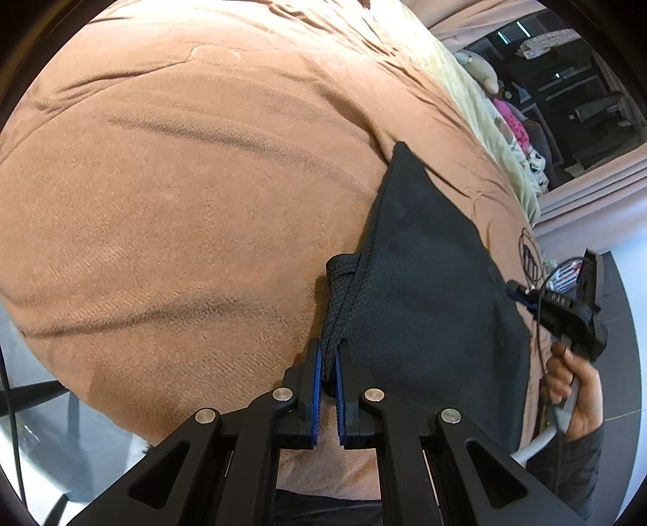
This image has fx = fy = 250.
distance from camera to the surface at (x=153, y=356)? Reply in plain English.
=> The camera is 8.0 cm from the surface at (x=153, y=356).
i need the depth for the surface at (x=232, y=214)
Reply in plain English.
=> It's 12.2 cm away.
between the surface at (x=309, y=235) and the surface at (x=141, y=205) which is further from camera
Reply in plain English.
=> The surface at (x=309, y=235) is more distant.
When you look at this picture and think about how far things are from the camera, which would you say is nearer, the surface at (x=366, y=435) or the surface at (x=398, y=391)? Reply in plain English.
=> It looks like the surface at (x=366, y=435) is nearer.
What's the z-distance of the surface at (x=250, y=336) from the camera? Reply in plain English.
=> 11.0 cm from the camera.
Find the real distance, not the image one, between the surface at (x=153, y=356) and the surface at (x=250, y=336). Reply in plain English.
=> Somewhere around 4.7 cm.
